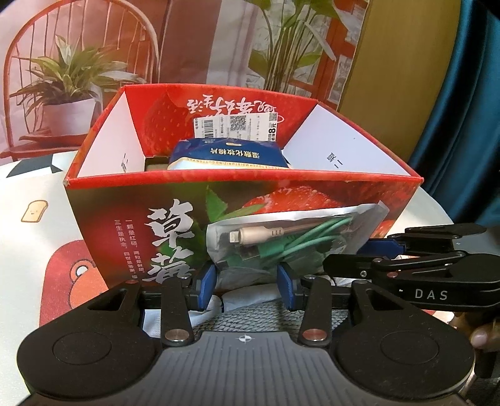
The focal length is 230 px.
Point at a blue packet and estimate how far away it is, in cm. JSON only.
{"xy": [195, 152], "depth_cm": 24.5}
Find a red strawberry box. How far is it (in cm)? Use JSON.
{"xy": [143, 223], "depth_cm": 12.2}
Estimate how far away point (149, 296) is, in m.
0.087
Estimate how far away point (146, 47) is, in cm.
35.3
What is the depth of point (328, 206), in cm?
15.5
